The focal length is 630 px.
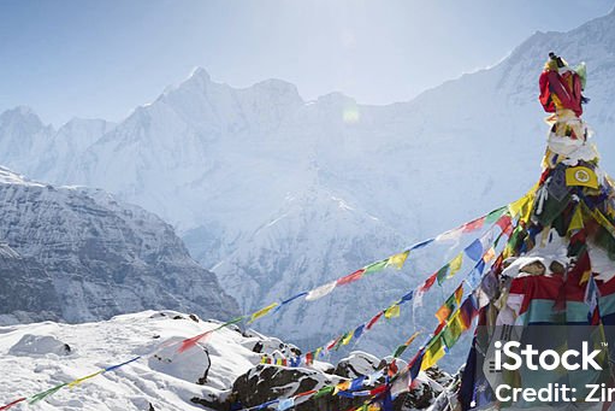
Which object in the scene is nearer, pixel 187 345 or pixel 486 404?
pixel 486 404

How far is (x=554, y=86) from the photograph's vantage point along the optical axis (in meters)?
9.36

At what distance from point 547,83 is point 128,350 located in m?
12.6

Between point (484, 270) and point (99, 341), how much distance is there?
12813mm

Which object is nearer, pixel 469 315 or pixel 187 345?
pixel 469 315

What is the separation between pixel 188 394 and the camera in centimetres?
1406

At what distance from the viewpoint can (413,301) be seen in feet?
38.5

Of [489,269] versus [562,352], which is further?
[489,269]

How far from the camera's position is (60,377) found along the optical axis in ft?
41.4

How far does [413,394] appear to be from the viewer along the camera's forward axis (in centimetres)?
1486

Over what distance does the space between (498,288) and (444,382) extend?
10.1 metres

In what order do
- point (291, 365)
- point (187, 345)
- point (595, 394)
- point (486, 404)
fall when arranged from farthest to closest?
point (291, 365), point (187, 345), point (486, 404), point (595, 394)

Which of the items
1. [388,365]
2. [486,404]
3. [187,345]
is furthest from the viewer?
[388,365]

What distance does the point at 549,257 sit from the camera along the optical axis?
808cm

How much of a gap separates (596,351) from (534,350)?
2.34 ft

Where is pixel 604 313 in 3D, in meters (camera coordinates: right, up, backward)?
(3.72, -1.36, -7.47)

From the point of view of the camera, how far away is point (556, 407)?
7066mm

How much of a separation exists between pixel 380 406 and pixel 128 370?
20.7 ft

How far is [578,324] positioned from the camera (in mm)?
7488

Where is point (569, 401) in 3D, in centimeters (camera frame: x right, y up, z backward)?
(311, -232, -706)

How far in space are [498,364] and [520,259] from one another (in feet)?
4.55

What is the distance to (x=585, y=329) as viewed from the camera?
7377 millimetres

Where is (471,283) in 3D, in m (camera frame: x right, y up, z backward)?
(2.75, -1.32, -10.19)
